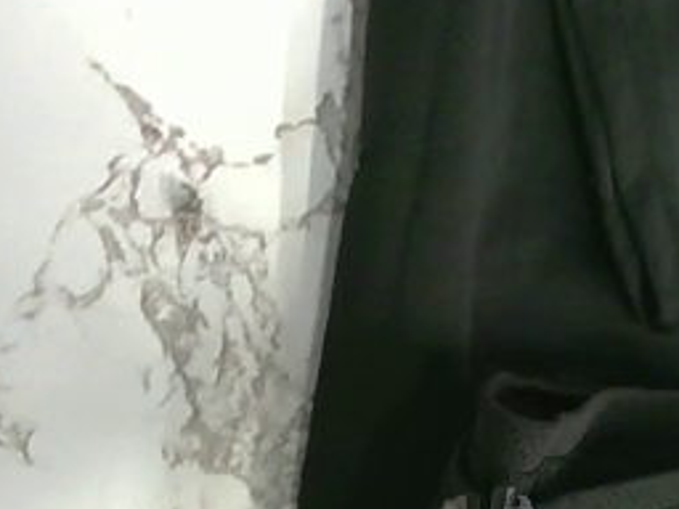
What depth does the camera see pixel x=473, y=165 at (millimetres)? Estimated at 179 mm.
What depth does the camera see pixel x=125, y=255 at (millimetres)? Estimated at 158 mm.
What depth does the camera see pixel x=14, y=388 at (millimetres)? Estimated at 150 mm.
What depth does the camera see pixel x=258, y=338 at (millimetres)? Estimated at 170 mm.
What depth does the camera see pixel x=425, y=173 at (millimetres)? Estimated at 176 mm.
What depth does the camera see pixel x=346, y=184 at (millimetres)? Estimated at 178 mm.
